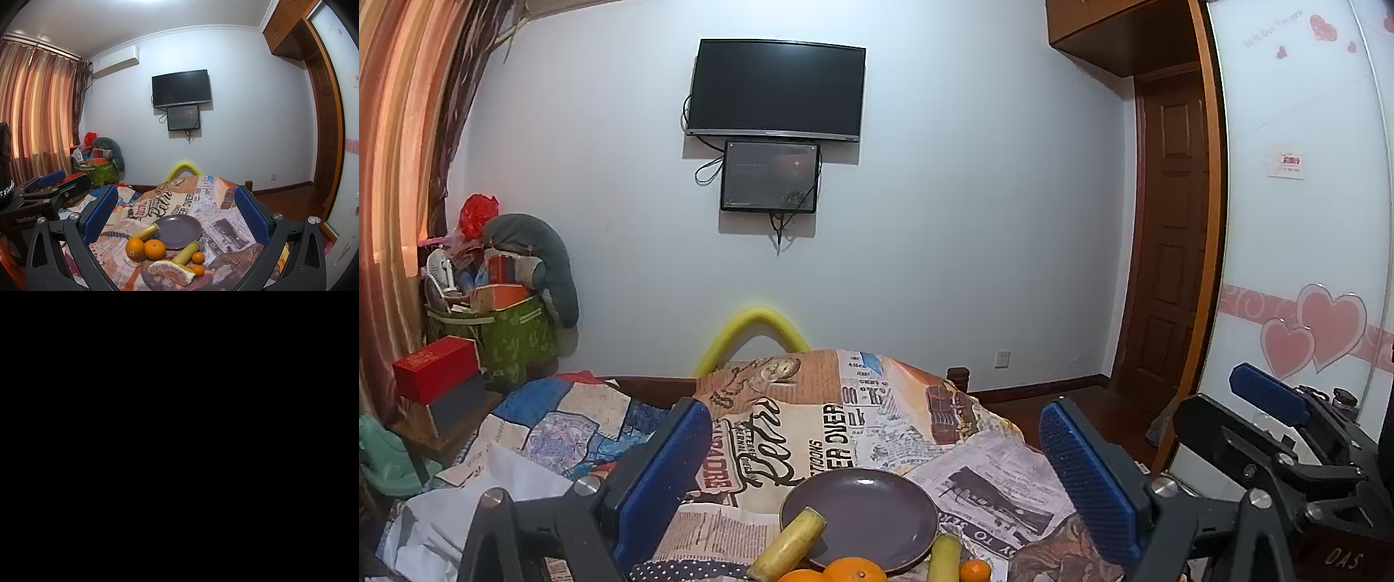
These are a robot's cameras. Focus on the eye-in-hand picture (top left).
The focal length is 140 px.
**Tell me if point (205, 219) is beyond 0.98 m from the camera.**
no

**camera to point (273, 189) distance pls**
1.6 m

**Point (267, 61) is further than point (221, 253) by how much?**
1.0 m

**Is point (214, 69) nearer the camera than point (190, 215), or is it the reverse?**
point (190, 215)

**From where this photo was taken, how far away is point (195, 116)?**
1.6 m

